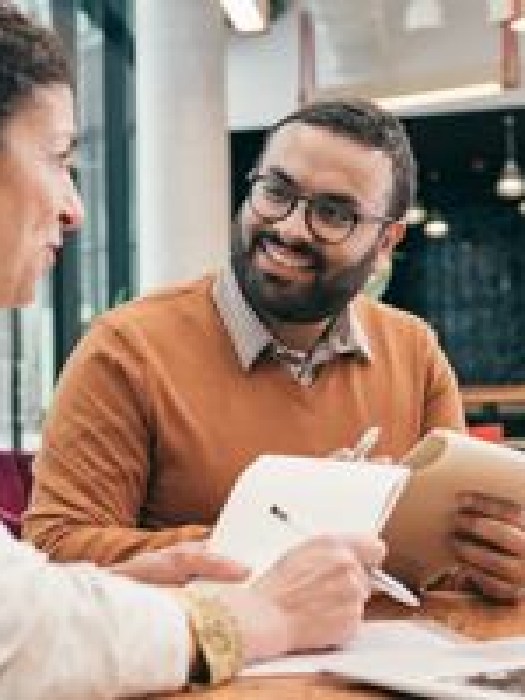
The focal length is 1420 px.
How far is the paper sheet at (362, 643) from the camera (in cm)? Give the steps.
Edge pixels: (241, 673), (458, 632)
Actual size: about 20.5 cm
Size in the image = sqrt((458 - 241)^2 + (673 - 632)^2) = 221 px
Depth = focal length * actual size / size in the image = 1420 * 20.5 / 221 = 131.7 cm
